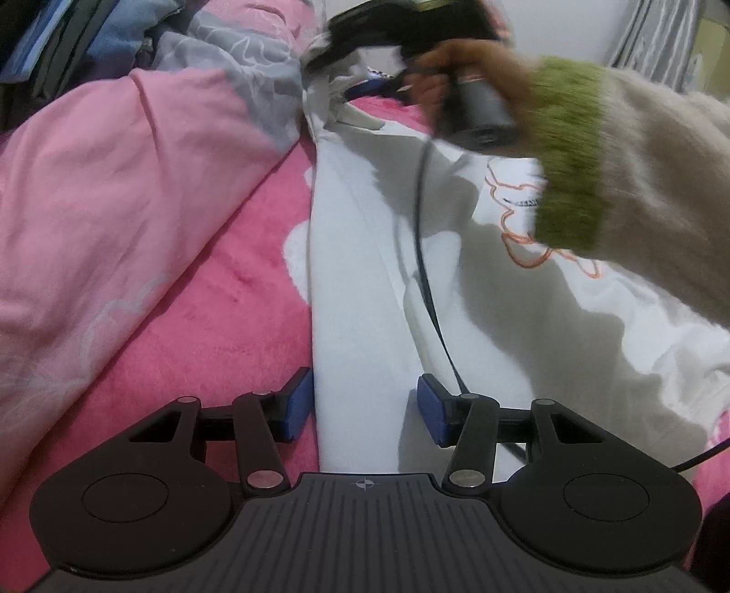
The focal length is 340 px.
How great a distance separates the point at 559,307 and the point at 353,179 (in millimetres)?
197

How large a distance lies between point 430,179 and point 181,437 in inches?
11.84

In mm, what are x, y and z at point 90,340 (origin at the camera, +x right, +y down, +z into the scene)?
(-117, 17, 110)

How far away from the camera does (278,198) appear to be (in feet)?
0.77

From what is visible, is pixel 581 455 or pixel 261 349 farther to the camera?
pixel 261 349

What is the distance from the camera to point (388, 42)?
0.21 m

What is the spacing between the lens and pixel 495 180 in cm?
35.8

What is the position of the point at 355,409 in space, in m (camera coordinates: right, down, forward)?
(-0.004, 0.044, 0.135)

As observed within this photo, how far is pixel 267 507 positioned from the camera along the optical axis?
0.177 ft

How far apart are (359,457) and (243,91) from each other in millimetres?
234

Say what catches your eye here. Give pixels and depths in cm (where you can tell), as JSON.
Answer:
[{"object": "white garment", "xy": [365, 282], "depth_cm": 19.1}, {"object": "bright pink fleece blanket", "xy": [219, 291], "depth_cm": 17.0}, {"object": "green cuff", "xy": [570, 154]}, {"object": "black cable", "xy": [419, 255]}]

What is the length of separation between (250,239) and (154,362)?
9.8 cm

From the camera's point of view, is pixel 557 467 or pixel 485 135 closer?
pixel 557 467

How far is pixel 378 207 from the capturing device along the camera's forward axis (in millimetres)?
255

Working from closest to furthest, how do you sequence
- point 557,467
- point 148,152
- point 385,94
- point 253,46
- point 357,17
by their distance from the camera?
point 557,467, point 148,152, point 357,17, point 253,46, point 385,94

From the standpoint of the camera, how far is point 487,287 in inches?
9.23

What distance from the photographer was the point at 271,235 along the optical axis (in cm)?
20.6

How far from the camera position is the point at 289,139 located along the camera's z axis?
0.876ft
